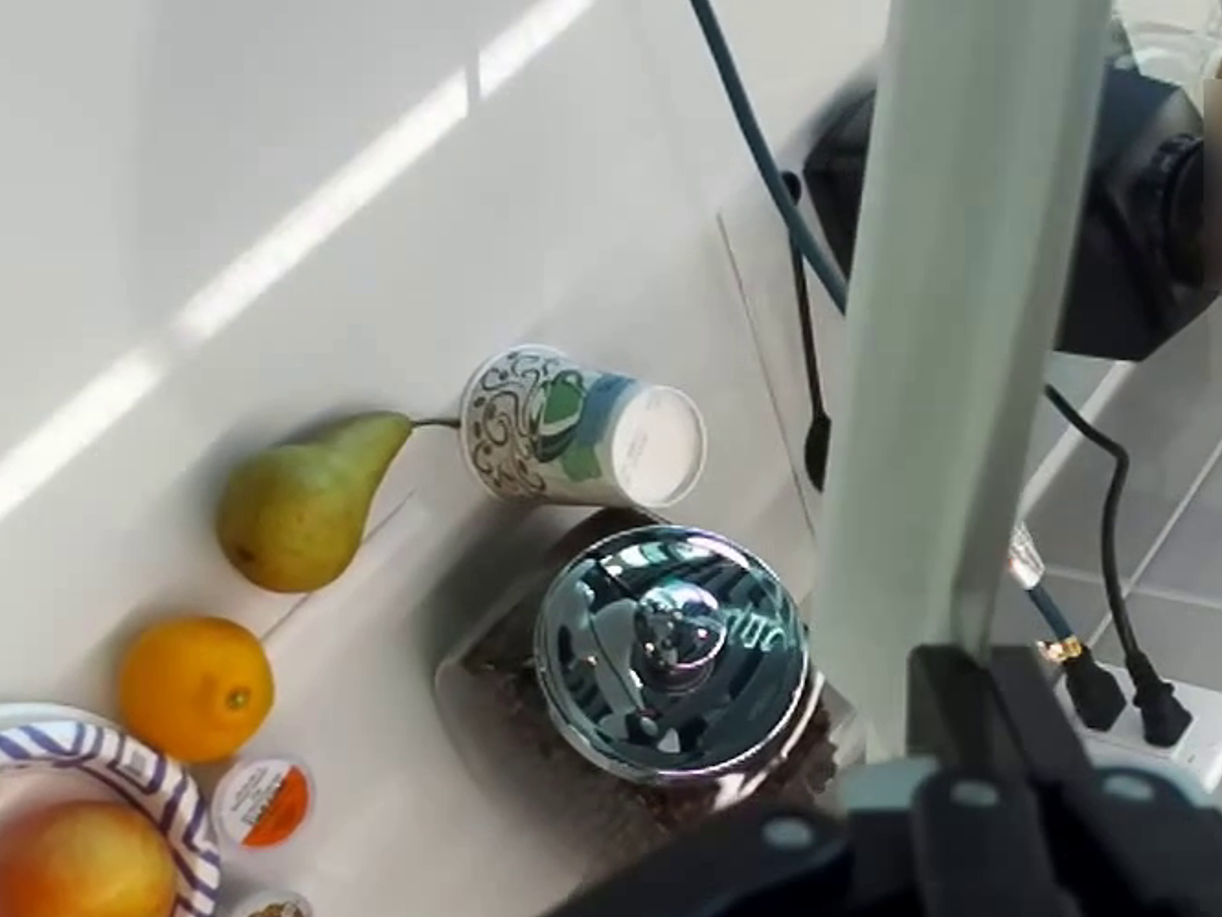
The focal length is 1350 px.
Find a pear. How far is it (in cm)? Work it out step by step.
Pixel: (296, 519)
Opposite edges: (245, 458), (370, 519)
Size in pixels = √((370 - 245)² + (519 - 458)²) = 139 px
Actual size ≈ 6.2 cm
Depth = focal length · actual size / size in pixels = 1350 · 6.2 / 139 = 60.2 cm
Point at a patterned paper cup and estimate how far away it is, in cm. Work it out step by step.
Pixel: (546, 429)
Opposite edges: (456, 417), (705, 439)
Size in pixels = √((705 - 456)² + (439 - 417)²) = 250 px
Actual size ≈ 13.4 cm
Depth = focal length · actual size / size in pixels = 1350 · 13.4 / 250 = 72.4 cm
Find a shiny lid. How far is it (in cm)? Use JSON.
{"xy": [669, 649], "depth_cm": 62.3}
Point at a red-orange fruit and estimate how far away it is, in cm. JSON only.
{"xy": [81, 897], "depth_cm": 56.3}
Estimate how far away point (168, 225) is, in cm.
59.4
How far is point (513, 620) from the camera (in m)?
0.674
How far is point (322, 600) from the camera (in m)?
0.672
